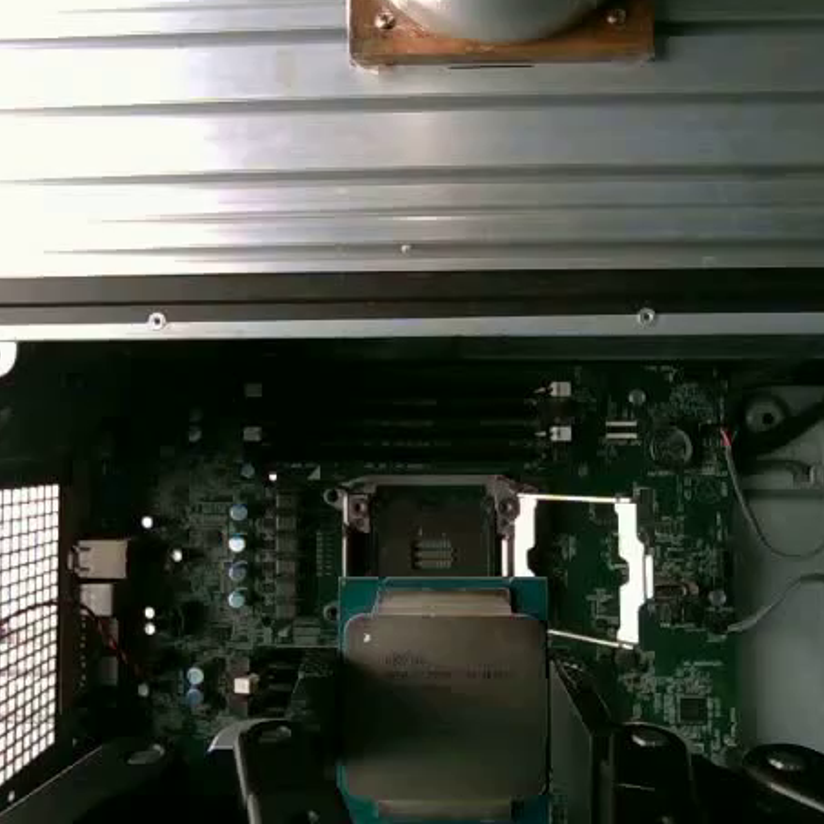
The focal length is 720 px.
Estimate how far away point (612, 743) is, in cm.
10.8
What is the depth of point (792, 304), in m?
0.196
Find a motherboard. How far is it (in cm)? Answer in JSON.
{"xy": [297, 477], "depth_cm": 34.8}
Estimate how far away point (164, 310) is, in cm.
20.5
